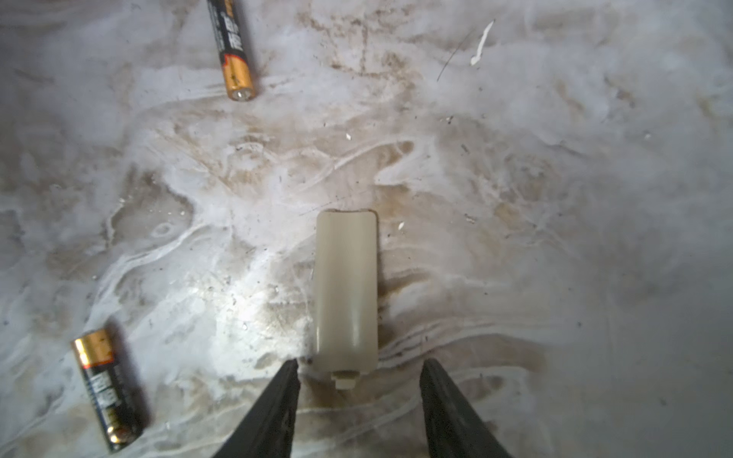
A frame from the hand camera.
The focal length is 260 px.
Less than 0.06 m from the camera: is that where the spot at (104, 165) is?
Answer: no
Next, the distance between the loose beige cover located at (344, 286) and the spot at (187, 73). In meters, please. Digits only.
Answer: 0.107
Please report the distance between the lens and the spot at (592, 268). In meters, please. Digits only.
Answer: 0.101
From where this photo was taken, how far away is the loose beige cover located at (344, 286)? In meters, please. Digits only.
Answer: 0.103
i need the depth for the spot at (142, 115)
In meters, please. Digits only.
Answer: 0.109
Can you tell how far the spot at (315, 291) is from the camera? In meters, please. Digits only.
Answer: 0.104
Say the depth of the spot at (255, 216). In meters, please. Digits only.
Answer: 0.106
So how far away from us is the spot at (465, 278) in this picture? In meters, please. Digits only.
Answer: 0.103
